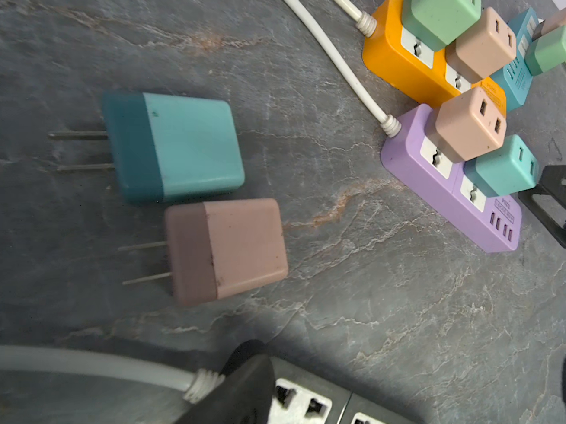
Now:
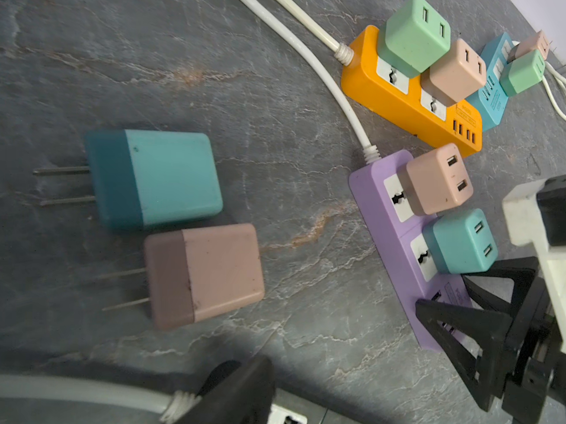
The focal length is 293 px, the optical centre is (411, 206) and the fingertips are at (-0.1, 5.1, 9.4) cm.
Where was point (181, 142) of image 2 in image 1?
[202, 108]
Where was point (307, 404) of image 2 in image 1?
[331, 387]
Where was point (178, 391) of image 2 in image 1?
[201, 369]
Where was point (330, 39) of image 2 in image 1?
[352, 7]
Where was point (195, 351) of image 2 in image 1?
[217, 329]
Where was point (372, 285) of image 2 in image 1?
[393, 268]
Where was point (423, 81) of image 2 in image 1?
[448, 54]
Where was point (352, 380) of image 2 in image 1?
[374, 363]
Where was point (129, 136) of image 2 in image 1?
[148, 100]
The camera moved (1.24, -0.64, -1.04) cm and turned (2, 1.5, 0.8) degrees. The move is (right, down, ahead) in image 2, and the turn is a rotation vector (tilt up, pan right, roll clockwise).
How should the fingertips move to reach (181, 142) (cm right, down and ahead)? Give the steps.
Match in image 1: (202, 108)
Lens distortion: small, but non-square pixels can throw off triangulation
Estimated depth ≈ 14.4 cm
Right of the camera ≈ -11.3 cm
Down from the camera ≈ -2.9 cm
Offset = (right, down, depth) − fingertips = (-11.3, -2.9, 14.4) − (-0.1, 5.1, 9.4) = (-11.2, -8.0, 5.0) cm
Would the fingertips close on that exact spot? no
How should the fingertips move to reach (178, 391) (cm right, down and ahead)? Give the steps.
Match in image 1: (201, 369)
Lens distortion: small
With the camera's turn undone = (201, 369) rotated by (-2, -1.5, -0.8) degrees = (187, 389)
Parallax in x = 187 − 178 = 9 px, too small to triangulate
Estimated depth ≈ 14.0 cm
Right of the camera ≈ -11.2 cm
Down from the camera ≈ 8.3 cm
Offset = (right, down, depth) − fingertips = (-11.2, 8.3, 14.0) − (-0.1, 5.1, 9.4) = (-11.1, 3.2, 4.6) cm
Would the fingertips close on that exact spot? no
